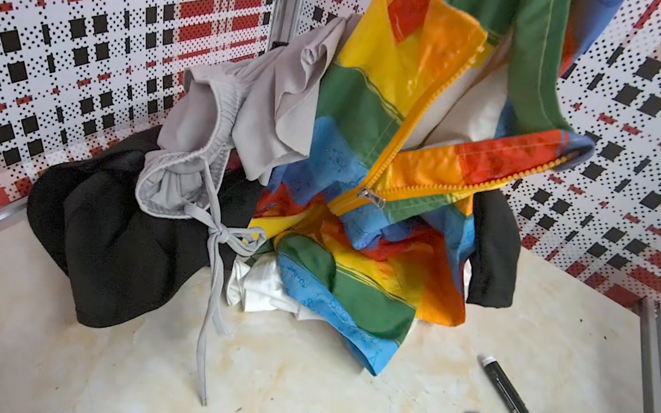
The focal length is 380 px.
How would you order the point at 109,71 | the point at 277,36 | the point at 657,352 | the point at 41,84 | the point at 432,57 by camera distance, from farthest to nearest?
the point at 277,36, the point at 657,352, the point at 109,71, the point at 41,84, the point at 432,57

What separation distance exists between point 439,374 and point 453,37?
347mm

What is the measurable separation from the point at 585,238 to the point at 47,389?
2.475 ft

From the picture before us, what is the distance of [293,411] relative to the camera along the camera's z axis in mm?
362

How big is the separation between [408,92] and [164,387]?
0.32 meters

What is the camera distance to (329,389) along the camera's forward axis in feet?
1.28

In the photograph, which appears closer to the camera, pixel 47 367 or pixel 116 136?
pixel 47 367

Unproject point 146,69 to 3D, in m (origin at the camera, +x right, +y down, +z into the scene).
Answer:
(-0.280, -0.194, 0.542)

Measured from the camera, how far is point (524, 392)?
470 millimetres

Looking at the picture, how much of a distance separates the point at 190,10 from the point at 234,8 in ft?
0.30

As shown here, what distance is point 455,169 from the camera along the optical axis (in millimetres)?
275

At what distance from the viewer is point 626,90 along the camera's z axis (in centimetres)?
57.2

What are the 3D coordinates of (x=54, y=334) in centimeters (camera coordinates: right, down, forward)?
(-27.3, 11.9, 33.0)

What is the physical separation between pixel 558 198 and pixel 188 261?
0.58 meters

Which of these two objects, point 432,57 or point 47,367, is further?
point 47,367

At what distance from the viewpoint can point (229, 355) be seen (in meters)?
0.38

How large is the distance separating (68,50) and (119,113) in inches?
4.87

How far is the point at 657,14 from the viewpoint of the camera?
1.738 ft

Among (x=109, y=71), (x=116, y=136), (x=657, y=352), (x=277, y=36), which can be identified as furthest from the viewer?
(x=277, y=36)

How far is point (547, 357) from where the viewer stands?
51.8 cm

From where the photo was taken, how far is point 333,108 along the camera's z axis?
0.29 m

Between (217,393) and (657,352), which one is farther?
(657,352)

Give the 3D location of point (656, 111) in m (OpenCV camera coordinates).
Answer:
(0.412, -0.113, 0.569)
